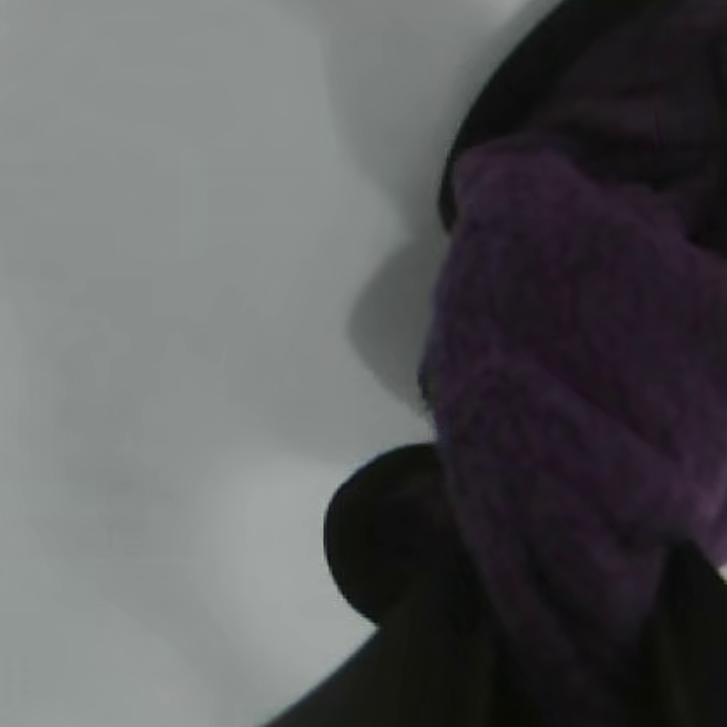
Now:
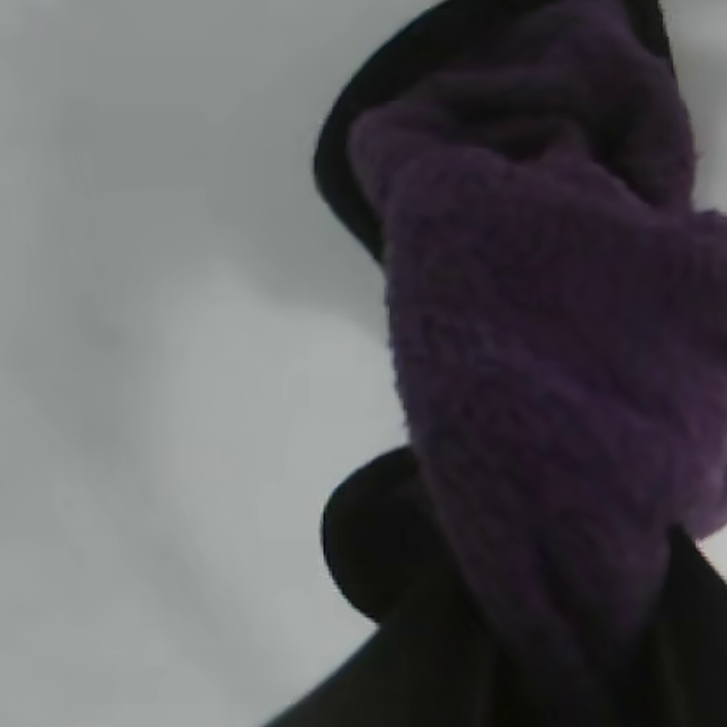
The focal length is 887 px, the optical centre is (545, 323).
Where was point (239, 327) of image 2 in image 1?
[293, 470]
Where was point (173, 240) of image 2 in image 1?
[208, 379]
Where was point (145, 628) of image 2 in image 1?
out of view
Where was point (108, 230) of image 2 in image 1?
[137, 375]
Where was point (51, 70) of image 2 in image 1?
[53, 203]
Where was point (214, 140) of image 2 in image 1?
[240, 259]
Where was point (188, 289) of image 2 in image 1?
[232, 432]
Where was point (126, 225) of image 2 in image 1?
[155, 367]
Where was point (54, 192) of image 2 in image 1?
[74, 339]
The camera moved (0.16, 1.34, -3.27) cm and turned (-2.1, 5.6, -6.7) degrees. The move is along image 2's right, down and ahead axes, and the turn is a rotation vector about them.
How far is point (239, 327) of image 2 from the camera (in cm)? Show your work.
In image 1: (293, 470)
Lens distortion: small
Without the rotation = (293, 470) rotated by (2.1, -5.6, 6.7) degrees = (184, 405)
Parallax in y = 405 - 327 = 78 px
Pixels from centre = 405 - 323 = 82 px
Depth = (focal length * move down - pixels from centre * move ahead) / parallax = (887 * 1.34 - 82 * (-3.27)) / 78 = (1188.58 - (-268.14)) / 78 = 1456.72 / 78 = 18.7 cm
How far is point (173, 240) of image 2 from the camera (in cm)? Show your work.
In image 1: (208, 379)
Lens distortion: small
Without the rotation = (208, 379) rotated by (2.1, -5.6, 6.7) degrees = (103, 302)
Parallax in x = 103 - 173 = -70 px
Pixels from centre = 103 - 545 = -442 px
Depth = (focal length * move right - pixels from centre * move ahead) / parallax = (887 * 0.16 - (-442) * (-3.27)) / (-70) = (141.92 - 1445.34) / (-70) = -1303.42 / (-70) = 18.6 cm
